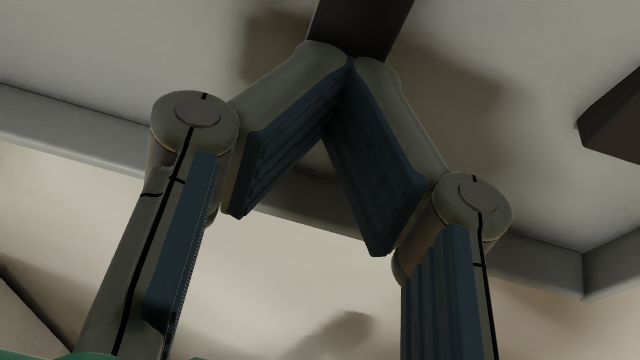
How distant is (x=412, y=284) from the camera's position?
9.9cm

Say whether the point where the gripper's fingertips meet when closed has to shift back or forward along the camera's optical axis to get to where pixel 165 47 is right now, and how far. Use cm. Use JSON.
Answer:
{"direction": "forward", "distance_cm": 2.9}

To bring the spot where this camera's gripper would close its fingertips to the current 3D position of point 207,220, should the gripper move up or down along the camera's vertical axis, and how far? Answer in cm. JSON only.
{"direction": "down", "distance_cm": 2.4}

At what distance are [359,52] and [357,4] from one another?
0.013m

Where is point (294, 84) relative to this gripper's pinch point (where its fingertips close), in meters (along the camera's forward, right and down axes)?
(-0.019, -0.008, -0.003)

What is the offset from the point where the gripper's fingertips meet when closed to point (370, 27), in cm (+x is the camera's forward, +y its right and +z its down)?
(-0.3, 0.8, -1.9)

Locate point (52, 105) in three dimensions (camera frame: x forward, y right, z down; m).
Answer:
(0.186, -0.093, -0.026)

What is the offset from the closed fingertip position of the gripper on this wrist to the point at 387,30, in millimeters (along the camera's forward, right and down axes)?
(-3, 12, -18)

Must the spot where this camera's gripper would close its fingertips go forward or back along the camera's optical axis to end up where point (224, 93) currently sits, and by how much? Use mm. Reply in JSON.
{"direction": "forward", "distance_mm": 43}

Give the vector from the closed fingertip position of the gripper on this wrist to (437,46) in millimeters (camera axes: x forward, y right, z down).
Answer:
(10, 26, -17)

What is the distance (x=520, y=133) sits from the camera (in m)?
0.160

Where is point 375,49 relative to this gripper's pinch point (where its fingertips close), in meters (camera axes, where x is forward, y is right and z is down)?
(0.002, 0.010, -0.015)

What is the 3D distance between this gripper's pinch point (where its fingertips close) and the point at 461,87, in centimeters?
4.2

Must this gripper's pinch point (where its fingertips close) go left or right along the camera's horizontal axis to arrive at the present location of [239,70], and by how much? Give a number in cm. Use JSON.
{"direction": "left", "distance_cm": 2.7}

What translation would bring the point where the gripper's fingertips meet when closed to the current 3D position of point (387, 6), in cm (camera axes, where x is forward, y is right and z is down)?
(-0.7, 1.2, -2.2)

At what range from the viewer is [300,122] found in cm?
10.6

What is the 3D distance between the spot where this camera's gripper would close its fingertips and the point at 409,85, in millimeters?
34

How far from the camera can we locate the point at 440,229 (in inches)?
3.81

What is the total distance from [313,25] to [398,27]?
0.020 meters

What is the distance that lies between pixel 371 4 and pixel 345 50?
0.014 metres
